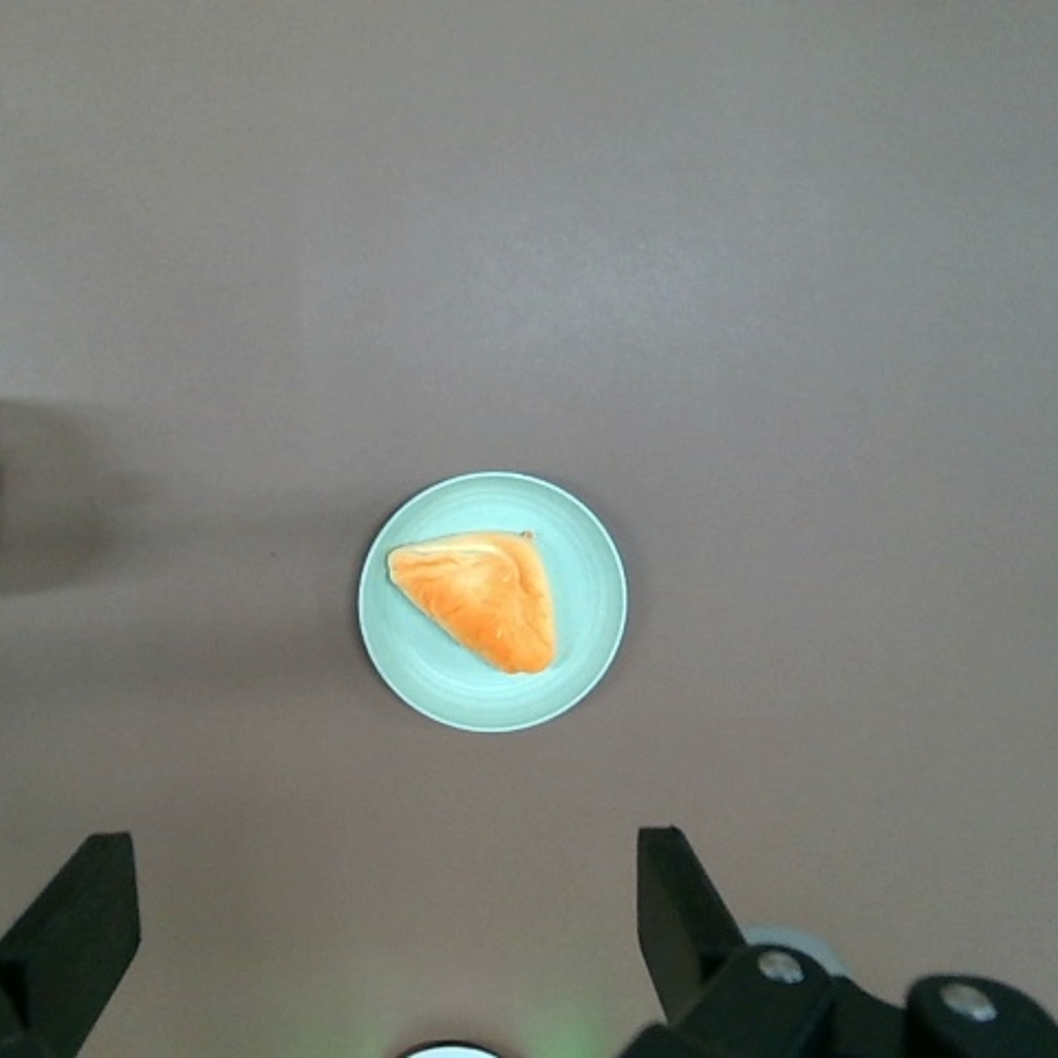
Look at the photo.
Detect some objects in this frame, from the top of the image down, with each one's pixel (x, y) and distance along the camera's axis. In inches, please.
1. golden bread slice: [490, 591]; 24.3 in
2. light green plate: [444, 682]; 25.8 in

